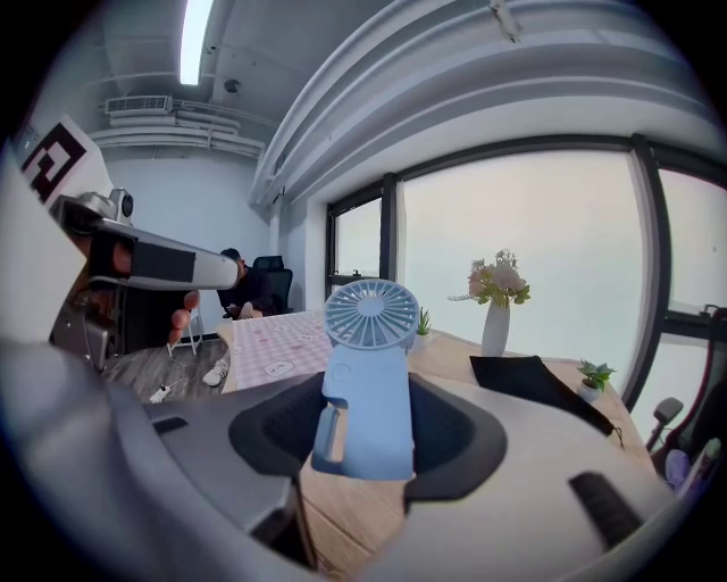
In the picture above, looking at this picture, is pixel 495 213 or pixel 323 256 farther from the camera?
pixel 323 256

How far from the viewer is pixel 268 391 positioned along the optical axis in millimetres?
61

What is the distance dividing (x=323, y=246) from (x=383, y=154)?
3.977 feet

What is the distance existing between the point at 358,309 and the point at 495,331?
0.499 metres

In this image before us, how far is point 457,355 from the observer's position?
0.514 metres

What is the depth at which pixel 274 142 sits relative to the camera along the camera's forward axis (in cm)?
100.1

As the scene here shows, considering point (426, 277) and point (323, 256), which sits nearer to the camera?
point (426, 277)

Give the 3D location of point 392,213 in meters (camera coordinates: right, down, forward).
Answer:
(0.193, -0.601, 1.257)

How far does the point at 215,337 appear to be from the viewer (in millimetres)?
1950

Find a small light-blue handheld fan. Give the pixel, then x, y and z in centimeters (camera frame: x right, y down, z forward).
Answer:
(366, 388), at (-0.1, 5.0, 8.1)

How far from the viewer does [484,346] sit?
0.450 metres

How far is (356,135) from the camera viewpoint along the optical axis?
1.037 m

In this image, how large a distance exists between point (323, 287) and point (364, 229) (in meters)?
0.846

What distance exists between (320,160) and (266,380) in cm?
176.9

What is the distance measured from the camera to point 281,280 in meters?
1.759

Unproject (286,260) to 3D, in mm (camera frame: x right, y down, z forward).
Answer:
(-1145, -420, 2282)

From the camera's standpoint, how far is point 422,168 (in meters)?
1.049

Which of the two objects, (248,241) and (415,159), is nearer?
(415,159)
